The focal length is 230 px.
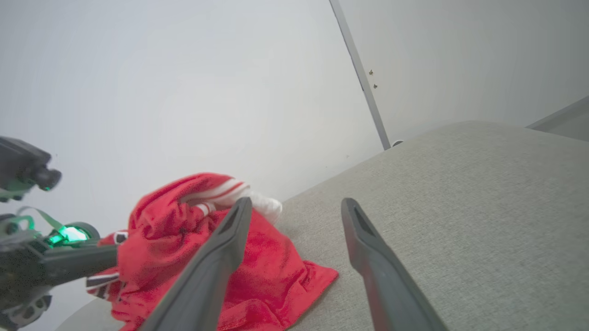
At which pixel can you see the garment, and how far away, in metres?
(184, 243), 0.180 metres

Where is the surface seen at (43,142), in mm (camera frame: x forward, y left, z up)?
(534, 626, 59)

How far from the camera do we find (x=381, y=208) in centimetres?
30.2

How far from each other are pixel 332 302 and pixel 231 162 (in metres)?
0.450

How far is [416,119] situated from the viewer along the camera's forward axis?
64.8 centimetres

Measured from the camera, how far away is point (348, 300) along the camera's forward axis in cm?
21.8

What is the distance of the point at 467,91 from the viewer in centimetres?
63.5

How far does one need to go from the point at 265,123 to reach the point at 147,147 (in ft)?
0.996

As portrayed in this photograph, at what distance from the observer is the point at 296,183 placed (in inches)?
25.07

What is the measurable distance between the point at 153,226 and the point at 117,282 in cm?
5.9

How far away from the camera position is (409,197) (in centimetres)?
29.5

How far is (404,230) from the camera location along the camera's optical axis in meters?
0.254

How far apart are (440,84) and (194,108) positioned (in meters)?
0.660

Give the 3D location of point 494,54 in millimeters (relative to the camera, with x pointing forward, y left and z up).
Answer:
(606, -565, 314)

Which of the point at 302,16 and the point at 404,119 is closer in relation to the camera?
the point at 302,16

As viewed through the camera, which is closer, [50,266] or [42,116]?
[50,266]

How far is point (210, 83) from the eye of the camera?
1.739 feet

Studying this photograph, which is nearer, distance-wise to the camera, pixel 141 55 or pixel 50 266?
pixel 50 266
